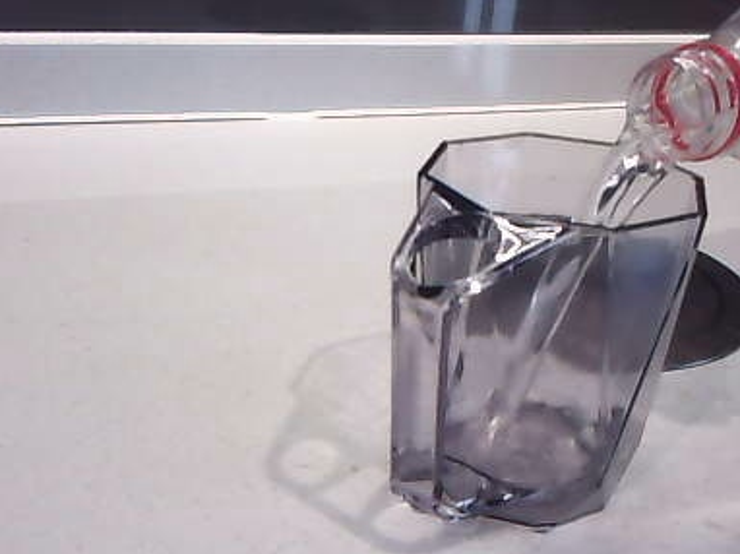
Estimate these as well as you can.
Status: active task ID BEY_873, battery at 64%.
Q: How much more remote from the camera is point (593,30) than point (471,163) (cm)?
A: 48.0
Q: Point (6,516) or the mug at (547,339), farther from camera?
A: point (6,516)
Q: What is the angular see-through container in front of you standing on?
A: It is standing on a white surface.
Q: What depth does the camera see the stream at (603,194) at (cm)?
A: 26.9
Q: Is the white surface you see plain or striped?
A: Plain
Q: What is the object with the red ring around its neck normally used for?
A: It is a bottle, normally used for holding and pouring liquids.
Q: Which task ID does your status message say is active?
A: The active task ID is BEY_873.
